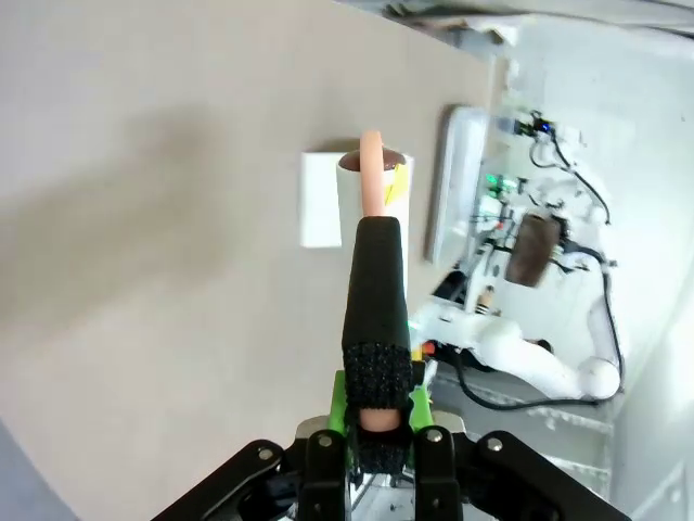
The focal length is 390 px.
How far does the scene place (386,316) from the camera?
0.117 meters

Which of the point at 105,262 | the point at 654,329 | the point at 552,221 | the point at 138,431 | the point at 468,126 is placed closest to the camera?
the point at 105,262

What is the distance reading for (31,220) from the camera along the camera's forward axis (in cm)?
17.4

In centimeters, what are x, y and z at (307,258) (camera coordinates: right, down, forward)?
(-4.7, -0.8, 44.9)

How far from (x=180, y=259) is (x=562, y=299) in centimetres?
386.2

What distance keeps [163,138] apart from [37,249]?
0.114 m

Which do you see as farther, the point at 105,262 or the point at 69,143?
the point at 105,262

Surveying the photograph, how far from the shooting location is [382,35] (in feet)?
1.453

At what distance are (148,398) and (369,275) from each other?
0.256 metres

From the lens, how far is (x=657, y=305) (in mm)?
3007

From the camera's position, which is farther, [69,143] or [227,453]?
[227,453]

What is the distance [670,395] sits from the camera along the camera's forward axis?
2303 millimetres

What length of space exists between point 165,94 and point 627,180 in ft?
12.426

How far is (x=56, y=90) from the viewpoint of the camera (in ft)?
0.533

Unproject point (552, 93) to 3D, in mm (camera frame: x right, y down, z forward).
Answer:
(1849, -1560, 3000)

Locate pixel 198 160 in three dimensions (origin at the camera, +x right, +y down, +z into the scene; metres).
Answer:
(-0.113, -0.080, 0.275)

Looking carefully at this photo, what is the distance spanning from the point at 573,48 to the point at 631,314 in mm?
2609

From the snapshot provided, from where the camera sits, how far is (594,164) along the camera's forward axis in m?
3.007

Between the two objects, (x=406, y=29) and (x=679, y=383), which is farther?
(x=679, y=383)

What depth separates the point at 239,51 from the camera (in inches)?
10.64

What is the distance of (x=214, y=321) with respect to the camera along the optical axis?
34.0cm

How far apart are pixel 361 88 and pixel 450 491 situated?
45.1cm

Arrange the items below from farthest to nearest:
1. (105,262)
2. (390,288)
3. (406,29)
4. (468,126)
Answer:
(468,126) → (406,29) → (105,262) → (390,288)
